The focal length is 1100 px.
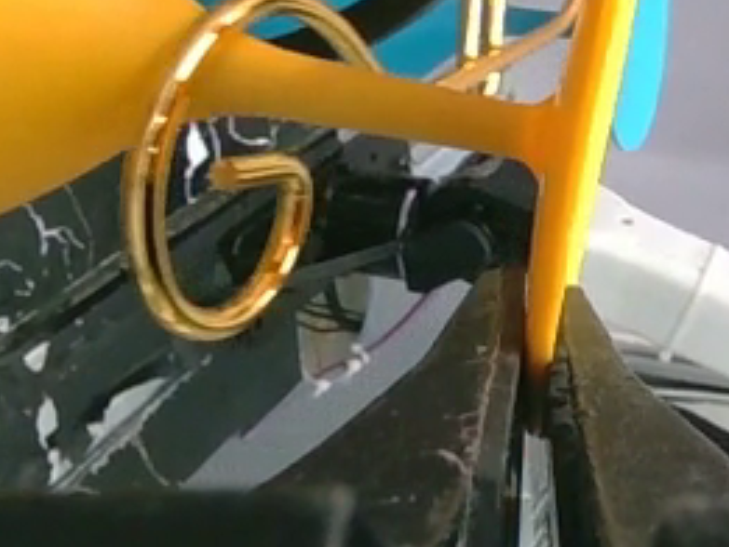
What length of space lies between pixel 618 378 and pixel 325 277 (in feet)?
1.847

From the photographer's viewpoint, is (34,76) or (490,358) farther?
(34,76)

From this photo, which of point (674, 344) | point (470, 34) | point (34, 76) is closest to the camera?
point (34, 76)

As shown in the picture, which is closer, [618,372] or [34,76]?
[618,372]

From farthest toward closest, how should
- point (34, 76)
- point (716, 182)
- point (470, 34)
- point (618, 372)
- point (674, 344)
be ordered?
point (716, 182) → point (674, 344) → point (470, 34) → point (34, 76) → point (618, 372)

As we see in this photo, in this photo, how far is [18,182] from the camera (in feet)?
0.488

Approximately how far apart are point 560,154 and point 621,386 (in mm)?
32

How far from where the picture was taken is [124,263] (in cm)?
52.3

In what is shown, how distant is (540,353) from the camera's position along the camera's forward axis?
119 millimetres

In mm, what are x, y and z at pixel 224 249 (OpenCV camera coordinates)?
(-70, -13, 584)

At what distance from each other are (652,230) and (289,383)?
23.2 cm

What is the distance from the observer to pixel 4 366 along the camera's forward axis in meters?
0.473

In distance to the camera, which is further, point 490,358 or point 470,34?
point 470,34

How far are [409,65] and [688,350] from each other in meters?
0.292

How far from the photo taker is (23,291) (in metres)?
0.473

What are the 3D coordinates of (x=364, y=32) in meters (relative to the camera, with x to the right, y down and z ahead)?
(0.000, -0.054, 0.243)

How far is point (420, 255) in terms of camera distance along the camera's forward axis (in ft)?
1.994

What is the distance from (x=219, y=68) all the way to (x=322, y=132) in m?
0.518

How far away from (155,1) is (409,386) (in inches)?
2.71

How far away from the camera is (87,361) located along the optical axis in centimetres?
51.6

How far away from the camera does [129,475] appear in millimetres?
550

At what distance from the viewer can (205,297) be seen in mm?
578

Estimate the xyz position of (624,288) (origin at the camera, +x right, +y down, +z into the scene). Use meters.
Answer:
(0.136, 0.009, 0.565)
